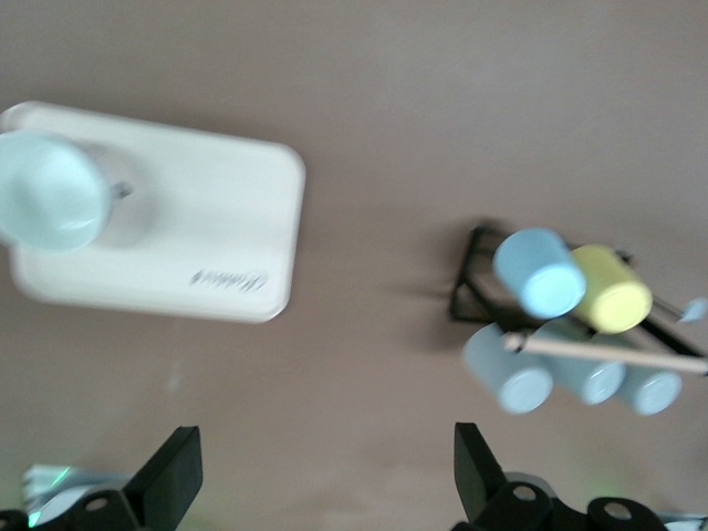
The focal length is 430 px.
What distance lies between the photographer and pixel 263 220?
0.51m

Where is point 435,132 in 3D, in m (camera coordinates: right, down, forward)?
(0.090, -0.160, 0.496)

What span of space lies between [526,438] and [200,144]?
658mm

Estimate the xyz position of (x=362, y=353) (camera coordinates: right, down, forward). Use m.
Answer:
(0.007, 0.116, 0.602)

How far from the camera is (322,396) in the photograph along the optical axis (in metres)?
0.62

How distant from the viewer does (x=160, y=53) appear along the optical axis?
432 millimetres

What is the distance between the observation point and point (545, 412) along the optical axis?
688 mm

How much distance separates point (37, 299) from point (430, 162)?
50.4cm

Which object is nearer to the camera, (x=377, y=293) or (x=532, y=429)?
(x=377, y=293)

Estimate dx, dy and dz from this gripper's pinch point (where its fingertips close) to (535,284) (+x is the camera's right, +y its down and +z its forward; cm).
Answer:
(18.1, -4.8, 24.4)

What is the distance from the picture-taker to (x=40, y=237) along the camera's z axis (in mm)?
448

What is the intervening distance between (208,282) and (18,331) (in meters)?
0.24

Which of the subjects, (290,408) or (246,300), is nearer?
(246,300)

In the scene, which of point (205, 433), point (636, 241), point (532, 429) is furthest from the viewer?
point (532, 429)

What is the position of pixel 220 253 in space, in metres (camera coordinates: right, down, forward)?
(-0.166, -0.020, 0.519)

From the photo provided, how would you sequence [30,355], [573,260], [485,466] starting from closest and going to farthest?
[485,466]
[573,260]
[30,355]

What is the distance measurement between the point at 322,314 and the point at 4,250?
37.7 centimetres

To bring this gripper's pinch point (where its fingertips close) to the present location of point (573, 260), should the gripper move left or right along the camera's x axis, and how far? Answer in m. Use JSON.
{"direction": "right", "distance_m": 0.228}

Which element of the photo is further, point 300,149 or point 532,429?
point 532,429

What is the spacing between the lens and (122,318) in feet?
1.77

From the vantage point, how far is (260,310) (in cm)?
55.4

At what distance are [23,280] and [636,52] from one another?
0.76 m

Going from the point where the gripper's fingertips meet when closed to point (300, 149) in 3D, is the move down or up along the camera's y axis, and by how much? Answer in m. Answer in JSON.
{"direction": "up", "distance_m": 0.199}

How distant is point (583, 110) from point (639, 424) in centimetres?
54.6

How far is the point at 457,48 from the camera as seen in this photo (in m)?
0.46

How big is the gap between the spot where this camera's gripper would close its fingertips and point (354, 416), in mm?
505

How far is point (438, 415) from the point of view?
66.3cm
